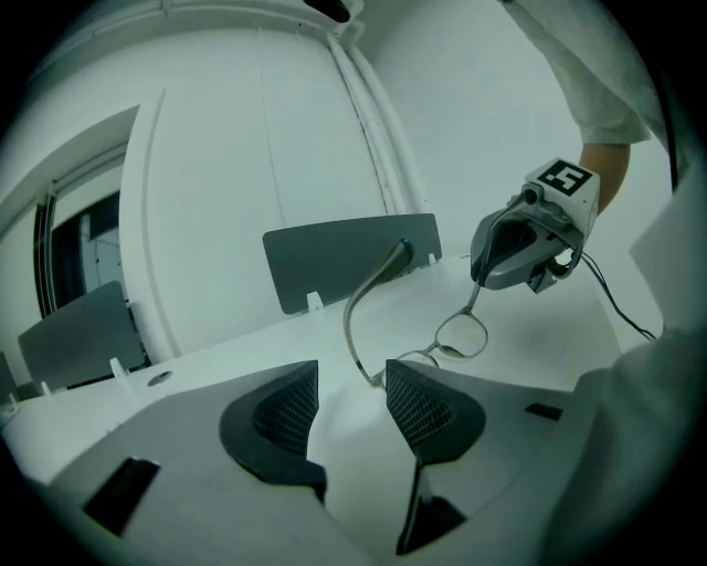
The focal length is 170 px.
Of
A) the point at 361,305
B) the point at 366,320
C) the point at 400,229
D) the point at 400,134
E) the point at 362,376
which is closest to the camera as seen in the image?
the point at 362,376

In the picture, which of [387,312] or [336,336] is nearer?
[336,336]

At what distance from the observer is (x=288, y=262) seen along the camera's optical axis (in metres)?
0.458

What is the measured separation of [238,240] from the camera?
1.605ft

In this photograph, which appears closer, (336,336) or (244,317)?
(336,336)

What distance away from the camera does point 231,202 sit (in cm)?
47.0

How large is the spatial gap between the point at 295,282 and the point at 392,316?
0.953ft

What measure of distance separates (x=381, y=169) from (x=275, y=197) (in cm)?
54.7

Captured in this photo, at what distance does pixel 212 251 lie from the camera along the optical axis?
0.448 meters

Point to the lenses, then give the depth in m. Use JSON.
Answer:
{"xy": [464, 334], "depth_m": 0.208}

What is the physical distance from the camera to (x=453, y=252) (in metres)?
0.874

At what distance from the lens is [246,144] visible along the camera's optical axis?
18.68 inches

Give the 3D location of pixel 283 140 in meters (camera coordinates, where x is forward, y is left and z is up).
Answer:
(0.547, 0.291, 0.585)

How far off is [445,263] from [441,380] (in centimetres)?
82.5

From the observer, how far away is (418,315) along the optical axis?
0.311 meters

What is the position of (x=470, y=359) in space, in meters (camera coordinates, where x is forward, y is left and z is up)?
(0.158, -0.134, -0.091)

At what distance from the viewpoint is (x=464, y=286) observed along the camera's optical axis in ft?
1.282

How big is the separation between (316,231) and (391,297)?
0.301 meters
